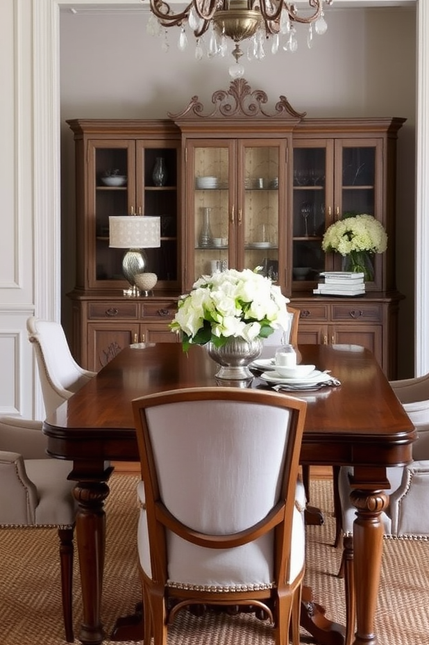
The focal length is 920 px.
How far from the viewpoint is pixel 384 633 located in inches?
121

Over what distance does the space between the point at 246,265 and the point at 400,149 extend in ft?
4.51

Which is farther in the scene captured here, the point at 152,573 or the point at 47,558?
the point at 47,558

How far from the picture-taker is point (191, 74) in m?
5.94

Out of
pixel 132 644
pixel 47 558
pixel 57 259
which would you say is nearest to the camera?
pixel 132 644

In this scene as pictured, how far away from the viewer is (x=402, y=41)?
5837mm

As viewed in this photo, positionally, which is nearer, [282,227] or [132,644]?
[132,644]

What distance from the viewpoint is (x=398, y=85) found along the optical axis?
5.85m

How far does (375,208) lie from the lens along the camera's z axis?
18.0 feet

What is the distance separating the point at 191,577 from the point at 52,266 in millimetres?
3075

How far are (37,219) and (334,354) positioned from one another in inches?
81.4

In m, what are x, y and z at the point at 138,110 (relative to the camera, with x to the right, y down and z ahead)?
(-0.50, -1.39, 6.01)

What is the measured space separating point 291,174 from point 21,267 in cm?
165

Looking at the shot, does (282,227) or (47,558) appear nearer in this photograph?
(47,558)

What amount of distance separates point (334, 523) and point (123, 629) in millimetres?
1427

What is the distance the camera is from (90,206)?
5570 mm

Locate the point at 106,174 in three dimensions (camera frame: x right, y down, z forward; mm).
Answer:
(-655, -900, 5571)

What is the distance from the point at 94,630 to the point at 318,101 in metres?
4.04

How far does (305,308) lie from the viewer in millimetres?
5354

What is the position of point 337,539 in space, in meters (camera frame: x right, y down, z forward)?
(0.50, 0.89, 3.86)

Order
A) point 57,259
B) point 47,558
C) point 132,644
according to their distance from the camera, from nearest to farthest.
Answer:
point 132,644 < point 47,558 < point 57,259

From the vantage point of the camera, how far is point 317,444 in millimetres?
2568

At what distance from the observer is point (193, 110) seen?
540 cm
